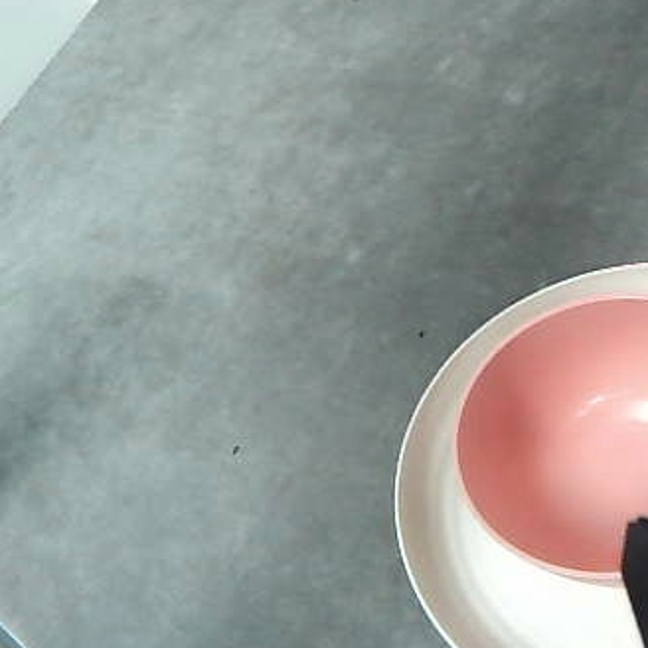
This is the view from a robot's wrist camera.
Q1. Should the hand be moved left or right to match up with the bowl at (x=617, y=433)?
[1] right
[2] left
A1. [1]

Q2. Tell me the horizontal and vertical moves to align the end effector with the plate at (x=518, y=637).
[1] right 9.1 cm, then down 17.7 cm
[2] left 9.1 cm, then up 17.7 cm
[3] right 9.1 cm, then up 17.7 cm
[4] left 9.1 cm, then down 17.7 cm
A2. [1]

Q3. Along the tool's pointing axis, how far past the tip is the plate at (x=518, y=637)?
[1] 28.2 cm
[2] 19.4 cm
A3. [2]

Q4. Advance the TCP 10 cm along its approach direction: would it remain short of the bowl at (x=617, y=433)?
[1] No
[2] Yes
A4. [2]

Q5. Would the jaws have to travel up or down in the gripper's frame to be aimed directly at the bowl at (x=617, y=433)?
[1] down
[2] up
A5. [1]

